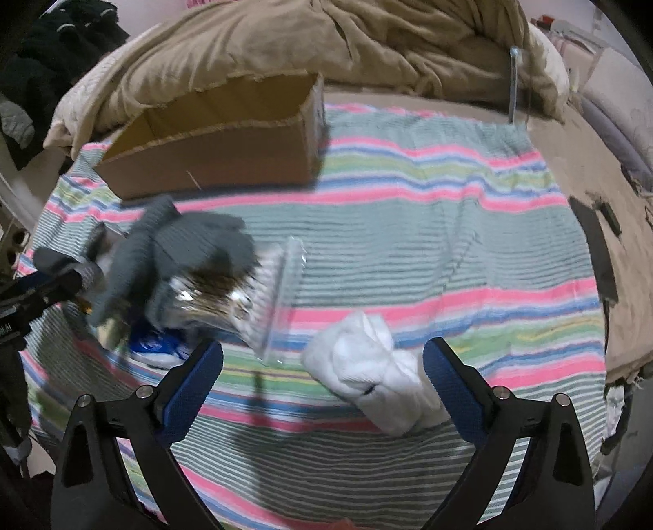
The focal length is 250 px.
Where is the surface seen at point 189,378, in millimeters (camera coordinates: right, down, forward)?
(-48, 40, 74)

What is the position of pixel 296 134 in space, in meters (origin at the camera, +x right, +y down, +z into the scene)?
(-0.019, -0.092, 0.157)

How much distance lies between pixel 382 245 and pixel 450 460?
0.493 feet

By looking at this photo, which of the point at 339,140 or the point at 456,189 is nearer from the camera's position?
the point at 456,189

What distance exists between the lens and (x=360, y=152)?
0.735 feet

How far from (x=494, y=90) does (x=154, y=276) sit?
0.600 m

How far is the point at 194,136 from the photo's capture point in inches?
6.13

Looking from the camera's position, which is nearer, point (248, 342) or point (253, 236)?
point (248, 342)

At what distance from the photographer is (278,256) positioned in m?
0.162

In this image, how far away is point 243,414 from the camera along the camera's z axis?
0.496 feet

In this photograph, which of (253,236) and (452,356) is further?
(253,236)

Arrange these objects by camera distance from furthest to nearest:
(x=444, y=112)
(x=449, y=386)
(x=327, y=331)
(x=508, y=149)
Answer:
(x=444, y=112), (x=508, y=149), (x=327, y=331), (x=449, y=386)

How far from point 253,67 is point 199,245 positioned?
0.422 m

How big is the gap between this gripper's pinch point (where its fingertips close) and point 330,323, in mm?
32

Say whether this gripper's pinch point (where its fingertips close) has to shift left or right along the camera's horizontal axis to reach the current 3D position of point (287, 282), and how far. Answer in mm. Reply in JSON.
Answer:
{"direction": "left", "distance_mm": 25}

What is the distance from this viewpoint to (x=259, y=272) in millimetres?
152

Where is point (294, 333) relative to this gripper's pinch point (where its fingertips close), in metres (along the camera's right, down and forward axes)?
(-0.020, 0.008, 0.034)

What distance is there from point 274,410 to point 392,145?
0.263 meters

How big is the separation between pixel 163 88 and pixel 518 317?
0.694 metres

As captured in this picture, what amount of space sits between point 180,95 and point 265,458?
1.274 ft

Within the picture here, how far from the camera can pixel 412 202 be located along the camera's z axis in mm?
184

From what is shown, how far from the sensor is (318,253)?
0.177m

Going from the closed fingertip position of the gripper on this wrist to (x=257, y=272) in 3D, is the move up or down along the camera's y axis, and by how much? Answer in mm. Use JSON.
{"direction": "up", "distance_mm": 33}

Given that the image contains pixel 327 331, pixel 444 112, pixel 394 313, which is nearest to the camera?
pixel 327 331

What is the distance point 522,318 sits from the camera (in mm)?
145

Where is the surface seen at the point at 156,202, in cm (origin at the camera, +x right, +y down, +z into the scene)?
(-12.6, -4.9, 15.5)

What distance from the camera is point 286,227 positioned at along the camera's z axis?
187 millimetres
